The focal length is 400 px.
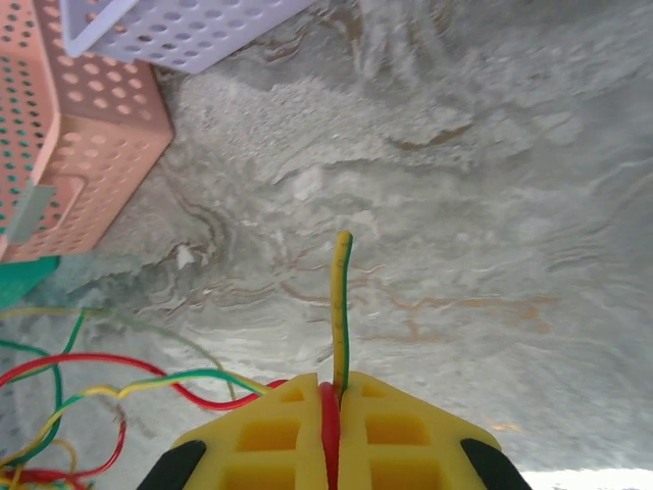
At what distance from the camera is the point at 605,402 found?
0.456 feet

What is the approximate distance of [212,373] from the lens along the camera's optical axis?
0.928ft

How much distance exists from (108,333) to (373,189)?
12.90 inches

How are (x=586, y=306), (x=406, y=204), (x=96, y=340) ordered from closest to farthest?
(x=586, y=306) → (x=406, y=204) → (x=96, y=340)

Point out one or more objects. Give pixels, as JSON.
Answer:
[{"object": "yellow-green cable", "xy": [341, 306]}]

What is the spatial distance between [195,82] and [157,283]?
0.162 m

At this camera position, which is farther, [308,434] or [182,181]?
[182,181]

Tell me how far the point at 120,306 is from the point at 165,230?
0.360 feet

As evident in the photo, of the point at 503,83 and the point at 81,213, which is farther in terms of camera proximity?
the point at 81,213

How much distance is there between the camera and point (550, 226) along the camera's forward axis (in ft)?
0.487

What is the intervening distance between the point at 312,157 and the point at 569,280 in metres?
0.137

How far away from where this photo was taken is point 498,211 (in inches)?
6.30

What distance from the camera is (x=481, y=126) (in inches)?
6.43

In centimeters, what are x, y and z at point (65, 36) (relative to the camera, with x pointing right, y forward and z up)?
(-14.8, 22.2, 11.8)

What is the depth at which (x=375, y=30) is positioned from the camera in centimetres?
19.3

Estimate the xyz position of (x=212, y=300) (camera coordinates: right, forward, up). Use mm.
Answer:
(-81, 282, -39)

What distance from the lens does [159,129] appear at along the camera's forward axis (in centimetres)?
29.3

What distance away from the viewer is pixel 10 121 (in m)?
0.418
